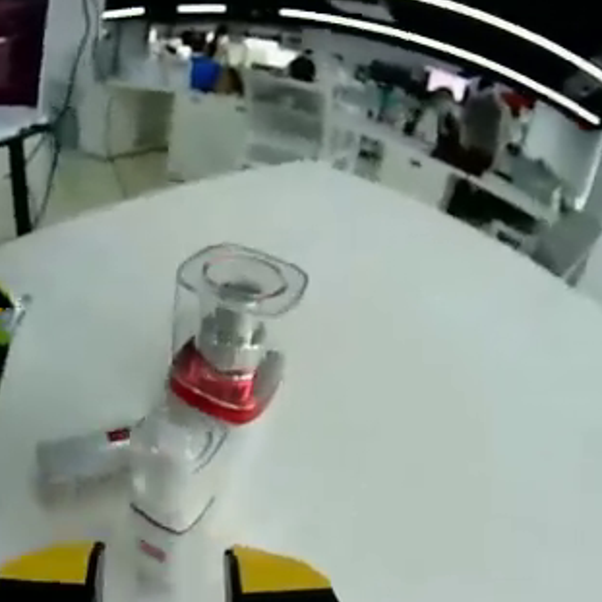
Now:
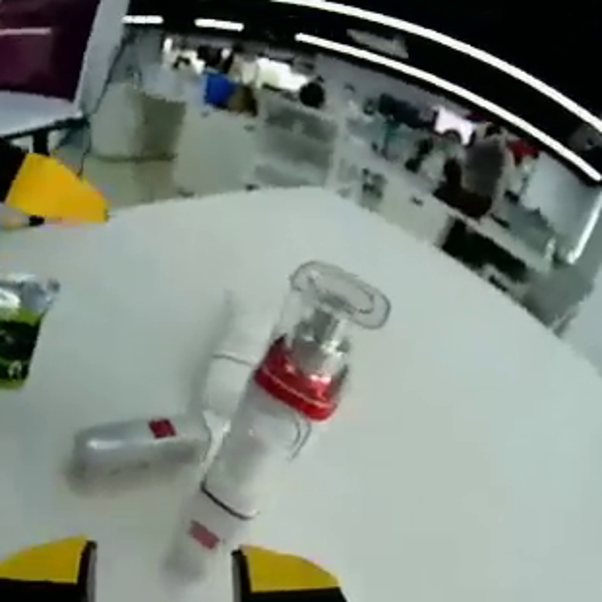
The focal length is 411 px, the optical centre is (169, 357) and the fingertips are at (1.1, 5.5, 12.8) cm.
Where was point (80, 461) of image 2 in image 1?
[45, 478]
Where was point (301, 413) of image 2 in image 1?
[217, 418]
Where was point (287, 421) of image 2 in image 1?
[199, 429]
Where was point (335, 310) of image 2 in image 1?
[237, 302]
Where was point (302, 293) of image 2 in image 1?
[196, 290]
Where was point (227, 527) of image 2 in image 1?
[166, 542]
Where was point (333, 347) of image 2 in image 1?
[247, 341]
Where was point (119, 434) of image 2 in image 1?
[79, 448]
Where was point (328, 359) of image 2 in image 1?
[243, 354]
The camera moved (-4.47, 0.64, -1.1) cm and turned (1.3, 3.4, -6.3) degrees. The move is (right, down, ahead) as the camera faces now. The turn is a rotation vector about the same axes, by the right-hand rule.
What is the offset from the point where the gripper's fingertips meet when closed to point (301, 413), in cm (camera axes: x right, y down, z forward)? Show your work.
In image 1: (217, 418)
Lens distortion: small
Corrected for the turn = (217, 418) rotated by (-1.3, -3.4, 6.3) degrees = (185, 431)
Shift in x = 185 − 301 = -116 px
Pixels from centre = 185 − 169 = 16 px
Depth = (focal length × move right − pixels from centre × move ahead) / shift = (411 × (-4.47) − 16 × (-1.1)) / (-116) = (-1837.17 − (-17.6)) / (-116) = -1819.57 / (-116) = 15.7 cm
Right of the camera ≈ 5.3 cm
Down from the camera ≈ 2.2 cm
Offset = (right, down, depth) − fingertips = (5.3, 2.2, 15.7) − (1.1, 5.5, 12.8) = (4.2, -3.3, 2.9) cm
Is that point where the fingertips would close? no
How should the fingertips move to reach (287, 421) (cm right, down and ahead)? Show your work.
In image 1: (199, 429)
Lens distortion: small
Corrected for the turn = (199, 429) rotated by (-1.3, -3.4, 6.3) degrees = (166, 440)
Shift in x = 166 − 287 = -121 px
Pixels from centre = 166 − 169 = -3 px
Depth = (focal length × move right − pixels from centre × move ahead) / shift = (411 × (-4.47) − (-3) × (-1.1)) / (-121) = (-1837.17 − 3.3) / (-121) = -1840.47 / (-121) = 15.2 cm
Right of the camera = (x − centre x) × depth / focal length = (287 − 169) × 15.2 / 411 = 4.4 cm
Down from the camera = (y − centre y) × depth / focal length = (421 − 357) × 15.2 / 411 = 2.4 cm
Offset = (right, down, depth) − fingertips = (4.4, 2.4, 15.2) − (1.1, 5.5, 12.8) = (3.3, -3.1, 2.4) cm
Is that point where the fingertips would close? no
